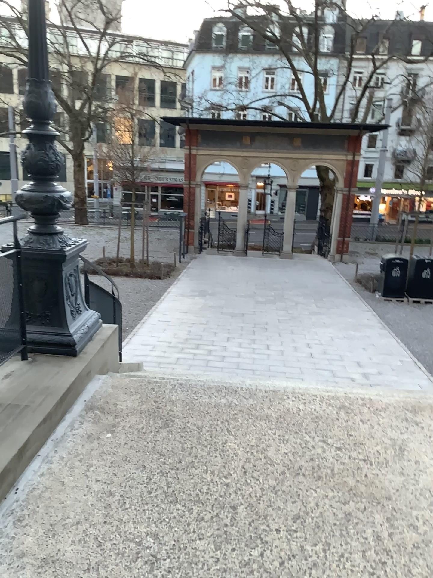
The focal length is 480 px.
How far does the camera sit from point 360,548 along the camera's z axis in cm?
203

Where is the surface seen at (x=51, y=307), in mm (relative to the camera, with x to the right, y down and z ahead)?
(-1188, 177, 3463)

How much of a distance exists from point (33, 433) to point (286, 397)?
1.67 meters

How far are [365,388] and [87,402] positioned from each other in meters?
2.12

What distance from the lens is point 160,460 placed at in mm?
2568

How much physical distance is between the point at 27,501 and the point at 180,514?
2.35 feet

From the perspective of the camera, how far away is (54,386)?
2967 mm

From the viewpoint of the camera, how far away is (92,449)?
263 centimetres

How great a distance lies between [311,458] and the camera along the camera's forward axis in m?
2.64

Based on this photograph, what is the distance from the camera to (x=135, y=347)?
16.0 feet

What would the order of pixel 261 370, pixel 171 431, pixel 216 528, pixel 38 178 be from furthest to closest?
pixel 261 370 > pixel 38 178 > pixel 171 431 > pixel 216 528

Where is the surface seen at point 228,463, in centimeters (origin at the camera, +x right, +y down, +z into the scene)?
(7, 97, 257)

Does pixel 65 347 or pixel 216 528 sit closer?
pixel 216 528

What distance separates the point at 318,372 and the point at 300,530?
2.13 m

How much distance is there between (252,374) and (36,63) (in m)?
2.95

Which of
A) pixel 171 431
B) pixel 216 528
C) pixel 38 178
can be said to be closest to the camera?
pixel 216 528

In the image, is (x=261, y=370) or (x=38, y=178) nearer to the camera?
(x=38, y=178)

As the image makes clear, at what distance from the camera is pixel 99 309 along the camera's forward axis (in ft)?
15.2

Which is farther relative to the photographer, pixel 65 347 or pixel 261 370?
pixel 261 370

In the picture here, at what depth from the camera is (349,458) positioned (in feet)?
8.70

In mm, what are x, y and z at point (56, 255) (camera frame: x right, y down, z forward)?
(-1126, -194, 3377)

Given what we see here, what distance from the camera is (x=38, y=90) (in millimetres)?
3283

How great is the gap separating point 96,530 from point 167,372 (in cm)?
217
